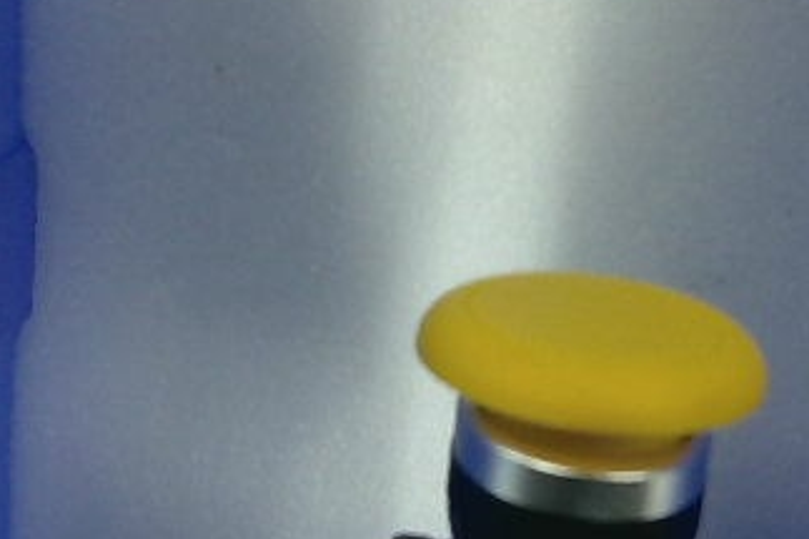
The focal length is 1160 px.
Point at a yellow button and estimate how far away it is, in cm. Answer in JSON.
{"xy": [587, 354], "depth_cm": 13.8}
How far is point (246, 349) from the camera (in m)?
0.221
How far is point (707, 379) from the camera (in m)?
0.135
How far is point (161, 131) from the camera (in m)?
0.210
